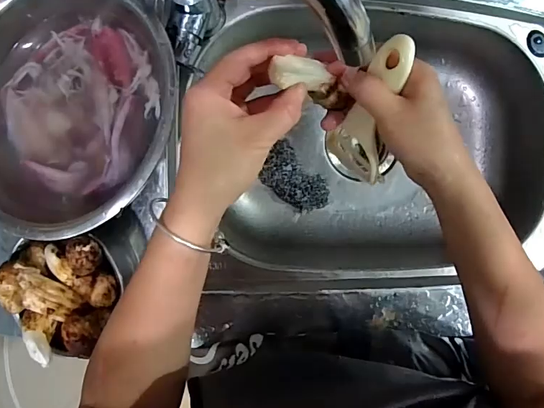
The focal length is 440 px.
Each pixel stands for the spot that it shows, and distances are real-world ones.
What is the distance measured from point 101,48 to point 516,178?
604 mm

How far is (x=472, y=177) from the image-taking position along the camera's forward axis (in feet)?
0.948

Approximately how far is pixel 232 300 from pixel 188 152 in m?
0.259

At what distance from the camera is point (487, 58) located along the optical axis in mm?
572

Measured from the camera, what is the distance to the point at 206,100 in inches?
10.82

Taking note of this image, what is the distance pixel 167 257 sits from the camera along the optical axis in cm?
29.1

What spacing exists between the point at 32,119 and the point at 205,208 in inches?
11.34

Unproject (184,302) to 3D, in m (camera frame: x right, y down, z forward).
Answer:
(-0.062, 0.068, 0.302)

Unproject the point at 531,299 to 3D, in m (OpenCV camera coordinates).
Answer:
(0.186, 0.069, 0.274)

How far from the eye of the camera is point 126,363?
0.960ft

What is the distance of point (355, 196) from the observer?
0.654m

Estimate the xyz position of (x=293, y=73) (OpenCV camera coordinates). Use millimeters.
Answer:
(14, -89, 291)

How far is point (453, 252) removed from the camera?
1.031ft

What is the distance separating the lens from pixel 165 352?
0.987ft

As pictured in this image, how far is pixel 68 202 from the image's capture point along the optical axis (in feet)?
1.444

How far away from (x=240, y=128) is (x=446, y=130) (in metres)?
0.140
